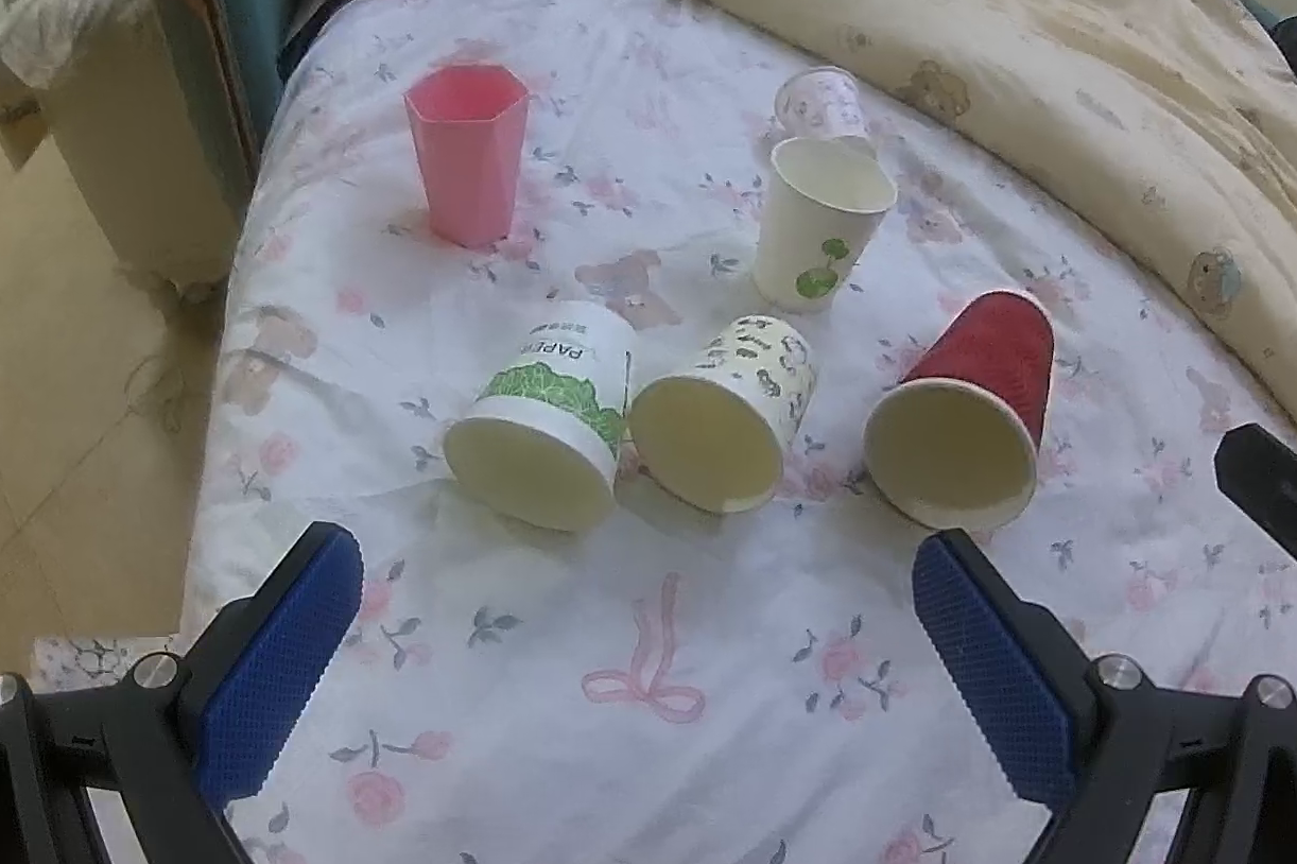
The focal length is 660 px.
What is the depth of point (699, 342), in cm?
34.6
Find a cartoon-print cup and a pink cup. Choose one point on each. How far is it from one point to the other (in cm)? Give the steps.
Cartoon-print cup: pixel (711, 427), depth: about 25.5 cm
Pink cup: pixel (474, 178), depth: about 33.6 cm
Difference across the image: about 16.8 cm
Depth difference = 33.6 - 25.5 = 8.1 cm
Straight-line distance = sqrt(difference across the image^2 + depth difference^2) = sqrt(16.8^2 + 8.1^2) = 18.7 cm
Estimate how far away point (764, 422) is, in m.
0.239
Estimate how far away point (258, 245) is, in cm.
33.8
